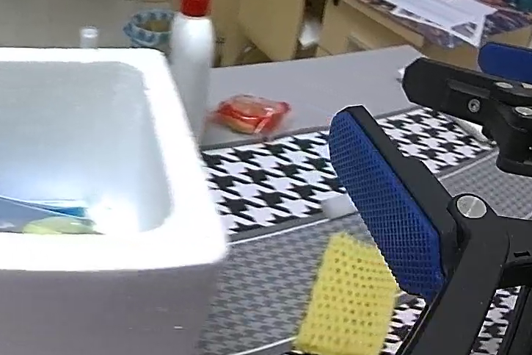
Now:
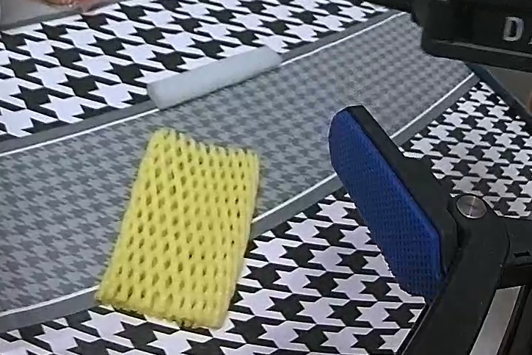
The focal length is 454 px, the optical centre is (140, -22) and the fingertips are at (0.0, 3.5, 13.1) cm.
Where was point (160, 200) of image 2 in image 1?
[338, 279]
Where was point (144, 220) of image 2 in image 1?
[328, 292]
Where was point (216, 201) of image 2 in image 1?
[375, 281]
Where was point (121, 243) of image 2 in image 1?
[312, 309]
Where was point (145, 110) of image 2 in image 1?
[319, 219]
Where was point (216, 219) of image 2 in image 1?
[375, 292]
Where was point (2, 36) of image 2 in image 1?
[203, 155]
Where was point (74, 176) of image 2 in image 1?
[272, 264]
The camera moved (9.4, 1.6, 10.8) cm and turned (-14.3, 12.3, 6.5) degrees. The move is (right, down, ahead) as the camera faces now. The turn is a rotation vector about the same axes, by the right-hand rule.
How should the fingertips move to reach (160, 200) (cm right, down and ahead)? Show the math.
Match in image 1: (338, 279)
Lens distortion: too large to triangulate
Depth by eye ~ 22.7 cm
Right of the camera ~ 1.1 cm
Down from the camera ~ 12.1 cm
Offset = (right, down, depth) - fingertips = (1.1, 12.1, 22.7) - (0.0, 3.5, 13.1) = (1.1, 8.6, 9.6) cm
Between the fingers? no
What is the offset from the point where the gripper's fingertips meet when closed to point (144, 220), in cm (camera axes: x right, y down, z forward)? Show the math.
Match in image 1: (328, 292)
Lens distortion: too large to triangulate
Depth by eye ~ 21.6 cm
Right of the camera ~ 0.2 cm
Down from the camera ~ 12.8 cm
Offset = (right, down, depth) - fingertips = (0.2, 12.8, 21.6) - (0.0, 3.5, 13.1) = (0.2, 9.3, 8.5) cm
Between the fingers? no
